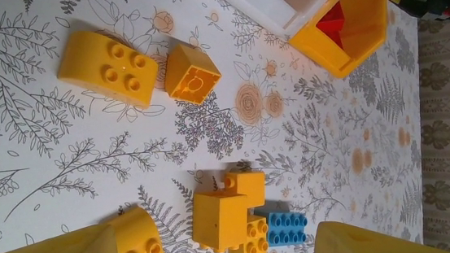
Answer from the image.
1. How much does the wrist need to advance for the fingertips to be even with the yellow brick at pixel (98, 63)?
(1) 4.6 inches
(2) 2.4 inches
1
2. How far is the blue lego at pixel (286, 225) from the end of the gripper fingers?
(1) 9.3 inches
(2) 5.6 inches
1
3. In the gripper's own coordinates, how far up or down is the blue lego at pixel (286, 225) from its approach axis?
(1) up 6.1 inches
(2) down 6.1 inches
2
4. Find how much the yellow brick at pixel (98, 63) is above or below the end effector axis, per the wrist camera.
Up 0.8 inches.
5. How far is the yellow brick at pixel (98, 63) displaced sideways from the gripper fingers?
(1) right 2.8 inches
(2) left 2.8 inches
2
